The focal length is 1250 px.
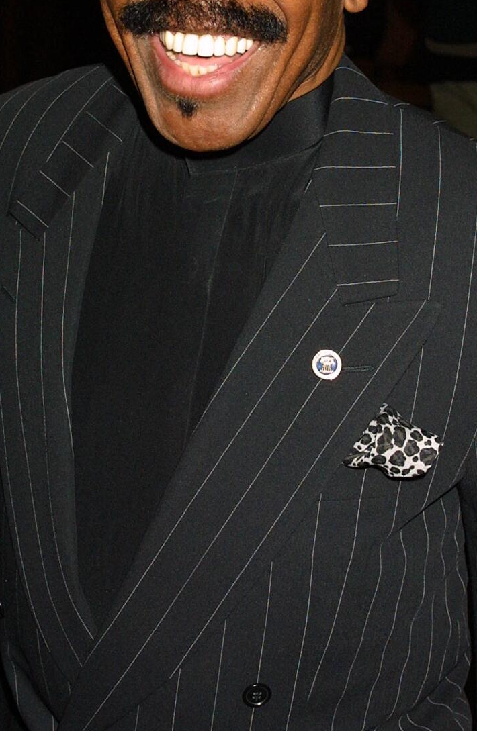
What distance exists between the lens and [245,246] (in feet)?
4.73

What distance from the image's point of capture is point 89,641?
135cm

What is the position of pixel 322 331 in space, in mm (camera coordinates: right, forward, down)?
(89, 1323, -36)

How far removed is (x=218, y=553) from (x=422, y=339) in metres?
0.31

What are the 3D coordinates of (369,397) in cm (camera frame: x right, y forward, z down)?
(14, 130, 3)

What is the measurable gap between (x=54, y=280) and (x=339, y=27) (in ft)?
1.46

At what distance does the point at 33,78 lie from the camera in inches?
115

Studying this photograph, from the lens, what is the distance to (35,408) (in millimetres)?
1421

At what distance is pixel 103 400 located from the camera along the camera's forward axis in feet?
4.70

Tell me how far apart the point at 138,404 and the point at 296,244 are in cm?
25

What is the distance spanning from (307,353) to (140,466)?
9.1 inches

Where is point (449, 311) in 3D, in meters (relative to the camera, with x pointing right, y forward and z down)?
(0.22, 1.30, -0.06)

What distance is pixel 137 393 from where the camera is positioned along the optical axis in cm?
141

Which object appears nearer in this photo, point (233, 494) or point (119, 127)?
point (233, 494)

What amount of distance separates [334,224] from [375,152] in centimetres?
11

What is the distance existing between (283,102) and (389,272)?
24 centimetres

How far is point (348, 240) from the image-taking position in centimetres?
135

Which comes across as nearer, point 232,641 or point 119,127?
point 232,641

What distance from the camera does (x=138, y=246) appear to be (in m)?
1.50

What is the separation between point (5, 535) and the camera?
1461 millimetres
